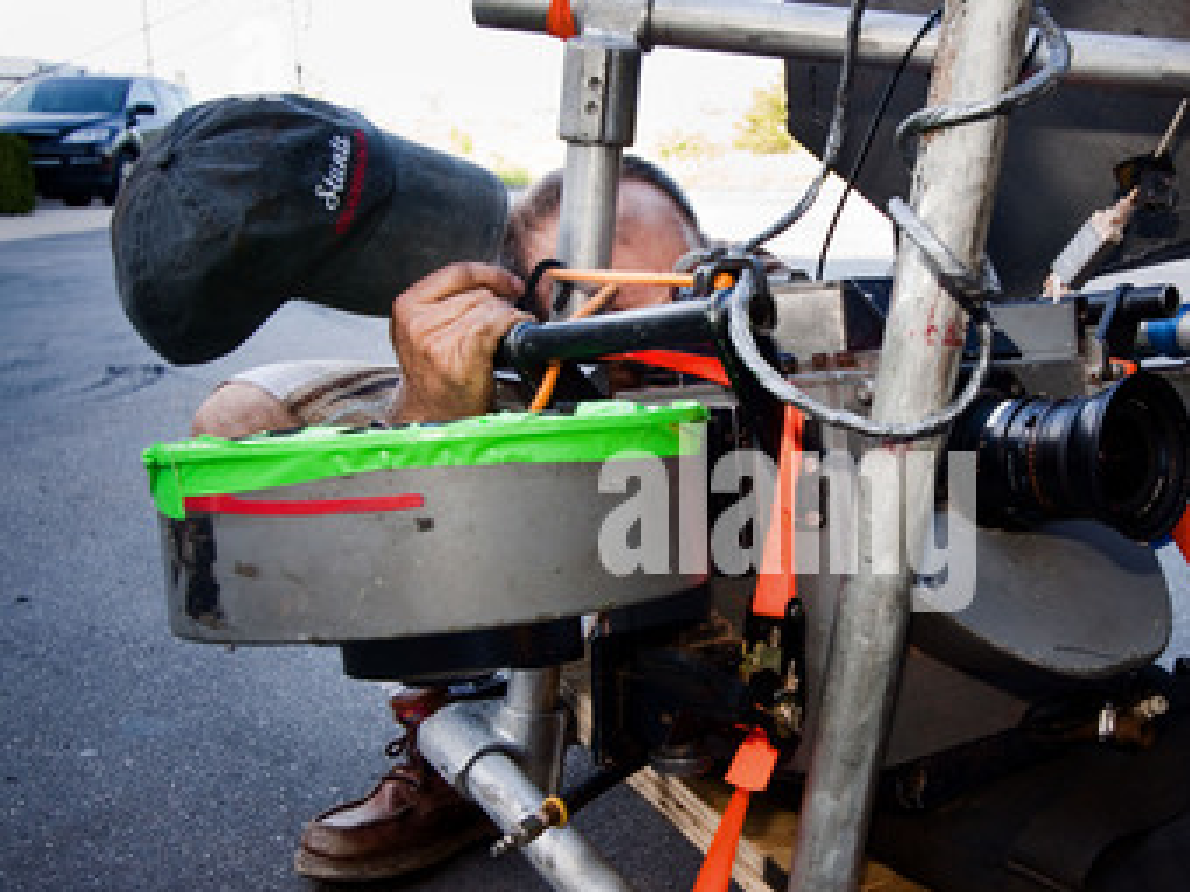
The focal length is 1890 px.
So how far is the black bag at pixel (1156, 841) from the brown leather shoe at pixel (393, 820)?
~2.6ft
